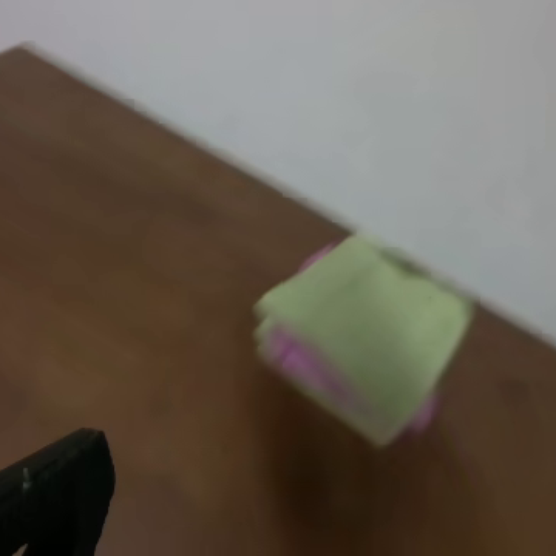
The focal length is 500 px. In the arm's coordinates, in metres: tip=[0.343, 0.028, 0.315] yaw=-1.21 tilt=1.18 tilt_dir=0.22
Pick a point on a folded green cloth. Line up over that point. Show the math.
Folded green cloth: at (360, 335)
Spot straight below the gripper: below the picture
Error right in the picture ≈ 0.116 m
Error up in the picture ≈ 0.217 m
Picture right, in the arm's axes = (cos(yaw), sin(yaw)) = (cos(-1.21), sin(-1.21)) = (0.353, -0.936)
Picture up, in the arm's axes = (-sin(yaw), cos(yaw)) = (0.936, 0.353)
Move = error right × picture right + error up × picture up = 0.116 × (0.353, -0.936) + 0.217 × (0.936, 0.353) = (0.244, -0.032) m
Goal = tip + move = (0.343, 0.028) + (0.244, -0.032) = (0.587, -0.004) m
Distance to move = √(0.244² + (-0.032)²) = 0.246 m
Lined up to begin with (within 0.02 m)? 0.246 ≥ 0.02, so no
